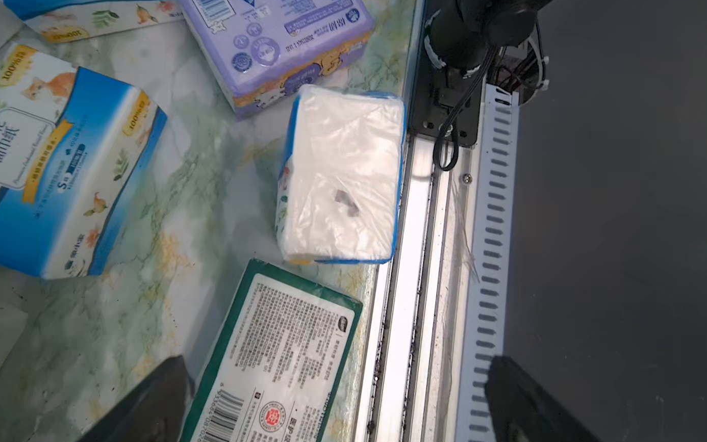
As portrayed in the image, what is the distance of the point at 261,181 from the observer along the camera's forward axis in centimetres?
30.5

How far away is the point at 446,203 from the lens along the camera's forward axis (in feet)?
1.13

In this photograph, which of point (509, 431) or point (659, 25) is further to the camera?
point (659, 25)

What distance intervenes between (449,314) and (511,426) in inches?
9.98

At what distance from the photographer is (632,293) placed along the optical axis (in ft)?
1.26

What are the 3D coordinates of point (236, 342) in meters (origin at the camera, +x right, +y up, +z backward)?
(-0.082, -0.078, -0.242)

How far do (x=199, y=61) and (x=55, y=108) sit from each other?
12.6cm

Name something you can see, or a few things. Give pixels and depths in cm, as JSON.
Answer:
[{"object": "lavender pack", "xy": [274, 21], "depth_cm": 25.5}, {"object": "green-and-white pack", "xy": [269, 393], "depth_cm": 24.6}, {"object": "blue-edged pack", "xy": [340, 180], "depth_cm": 18.8}]

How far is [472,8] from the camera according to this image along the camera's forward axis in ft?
0.77

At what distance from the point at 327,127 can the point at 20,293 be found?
0.28 metres

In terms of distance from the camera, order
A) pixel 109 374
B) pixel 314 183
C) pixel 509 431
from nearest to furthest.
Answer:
pixel 509 431 < pixel 314 183 < pixel 109 374

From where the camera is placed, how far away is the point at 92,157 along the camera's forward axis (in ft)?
0.71

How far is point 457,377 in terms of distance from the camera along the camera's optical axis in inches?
13.18

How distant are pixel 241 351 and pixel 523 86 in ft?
1.18

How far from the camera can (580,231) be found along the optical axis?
0.38m

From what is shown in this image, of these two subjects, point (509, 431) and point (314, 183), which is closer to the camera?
point (509, 431)

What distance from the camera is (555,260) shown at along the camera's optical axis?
0.37 m

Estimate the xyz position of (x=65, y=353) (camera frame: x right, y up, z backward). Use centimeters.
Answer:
(-22.4, -9.5, -26.2)
